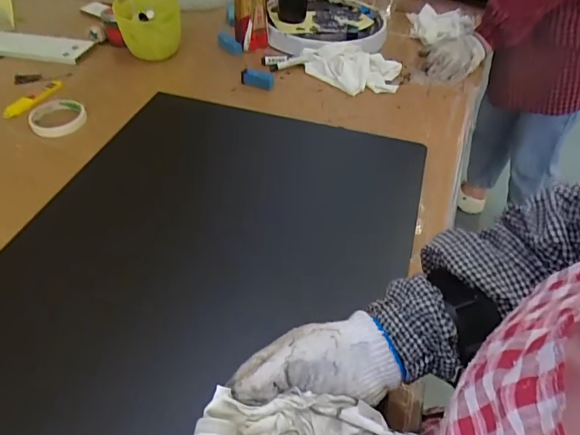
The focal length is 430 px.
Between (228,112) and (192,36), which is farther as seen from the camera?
(192,36)

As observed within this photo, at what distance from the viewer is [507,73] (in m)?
1.17

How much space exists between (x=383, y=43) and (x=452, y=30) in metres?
0.16

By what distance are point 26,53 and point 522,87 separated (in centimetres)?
128.6

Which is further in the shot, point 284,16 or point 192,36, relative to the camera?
point 284,16

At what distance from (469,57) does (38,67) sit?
3.093ft

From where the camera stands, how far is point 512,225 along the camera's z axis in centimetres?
35.2

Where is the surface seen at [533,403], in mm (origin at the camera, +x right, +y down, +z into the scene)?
(81, 62, 142)

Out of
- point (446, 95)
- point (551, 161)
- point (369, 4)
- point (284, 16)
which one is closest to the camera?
point (446, 95)

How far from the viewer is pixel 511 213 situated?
35.5 cm

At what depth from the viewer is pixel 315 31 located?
1016 millimetres

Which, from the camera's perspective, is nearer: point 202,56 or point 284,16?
point 202,56

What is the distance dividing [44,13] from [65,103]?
0.69m

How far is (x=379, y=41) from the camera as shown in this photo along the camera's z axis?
101.3cm

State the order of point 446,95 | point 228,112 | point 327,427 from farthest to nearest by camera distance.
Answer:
point 446,95 > point 228,112 > point 327,427

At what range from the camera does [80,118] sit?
0.76 m

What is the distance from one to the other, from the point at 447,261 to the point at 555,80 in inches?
46.03

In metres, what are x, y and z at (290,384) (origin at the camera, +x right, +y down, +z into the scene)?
(0.000, 0.128, 0.327)

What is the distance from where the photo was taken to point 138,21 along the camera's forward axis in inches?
33.05

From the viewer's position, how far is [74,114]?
2.512ft

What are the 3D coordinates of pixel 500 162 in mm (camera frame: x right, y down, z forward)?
(890, -232, 1799)

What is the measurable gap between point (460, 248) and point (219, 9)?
41.10 inches

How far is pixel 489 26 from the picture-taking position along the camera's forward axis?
38.66 inches
